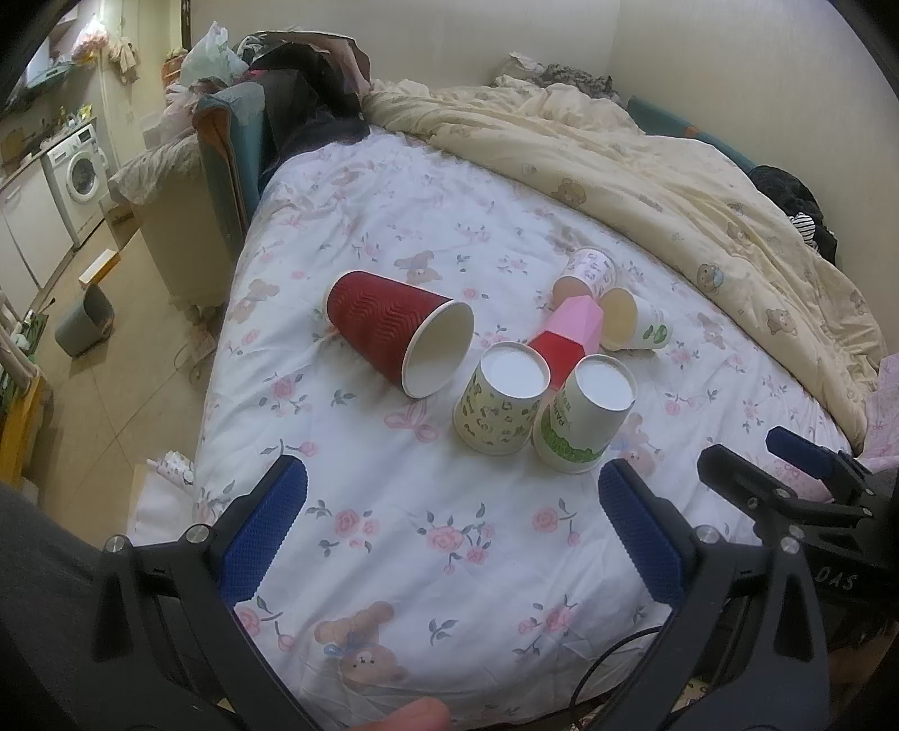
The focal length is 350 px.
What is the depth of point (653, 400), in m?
0.328
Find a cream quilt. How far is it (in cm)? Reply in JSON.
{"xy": [675, 196], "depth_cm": 57.6}
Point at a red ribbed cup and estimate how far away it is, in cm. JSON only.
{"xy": [379, 313], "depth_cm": 26.9}
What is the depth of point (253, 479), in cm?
20.5
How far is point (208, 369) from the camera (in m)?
0.808
